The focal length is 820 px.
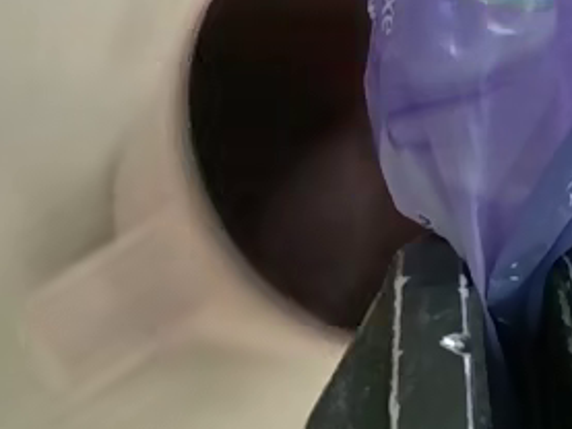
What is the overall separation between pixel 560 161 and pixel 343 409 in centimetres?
3.3

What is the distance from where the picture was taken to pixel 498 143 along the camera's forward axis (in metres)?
0.081

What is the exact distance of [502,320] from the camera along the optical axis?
0.258 feet

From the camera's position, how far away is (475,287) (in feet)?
0.247

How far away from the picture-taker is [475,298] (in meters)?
0.074

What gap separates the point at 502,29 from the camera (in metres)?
0.082

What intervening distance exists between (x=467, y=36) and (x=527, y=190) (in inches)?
0.69

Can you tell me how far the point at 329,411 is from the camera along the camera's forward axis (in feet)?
0.216

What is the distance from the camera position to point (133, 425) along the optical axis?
200mm

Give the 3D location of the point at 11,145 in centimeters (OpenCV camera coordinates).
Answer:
(-6.4, -1.7, 20.5)

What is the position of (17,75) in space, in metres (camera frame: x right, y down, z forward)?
(-0.065, -0.034, 0.209)

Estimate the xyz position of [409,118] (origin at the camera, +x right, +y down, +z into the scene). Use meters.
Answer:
(0.013, -0.010, 0.087)

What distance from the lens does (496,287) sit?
0.078 m

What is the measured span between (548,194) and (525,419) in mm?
22

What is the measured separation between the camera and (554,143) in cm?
8.0
